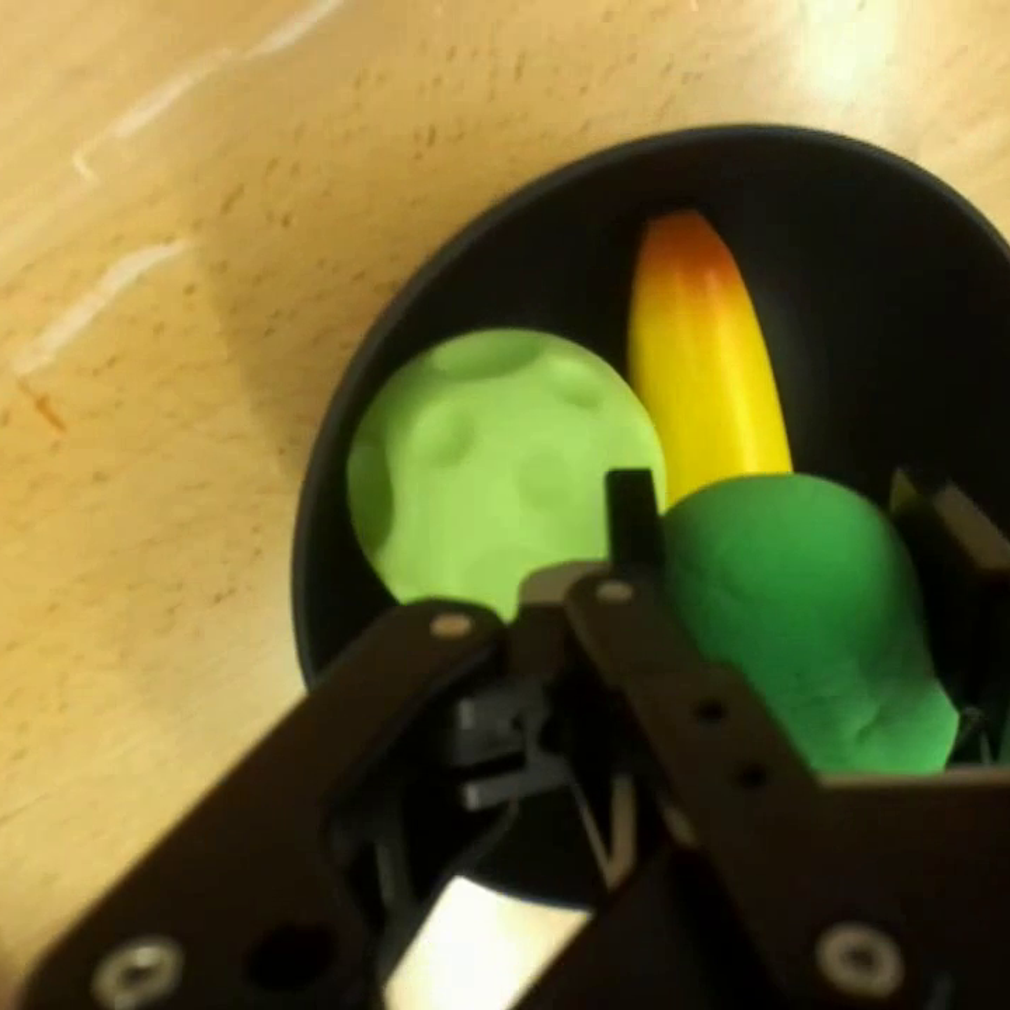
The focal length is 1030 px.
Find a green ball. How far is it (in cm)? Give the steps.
Position in the image: (502, 422)
Edges: (365, 553), (623, 382)
Size in the image = sqrt((623 - 365)**2 + (553 - 382)**2) = 310 px
Actual size ~ 6.0 cm
Depth = focal length * actual size / size in the image = 1030 * 6.0 / 310 = 19.9 cm
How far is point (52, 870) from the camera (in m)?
0.256
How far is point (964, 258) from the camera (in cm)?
20.7
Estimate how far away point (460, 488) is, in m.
0.188
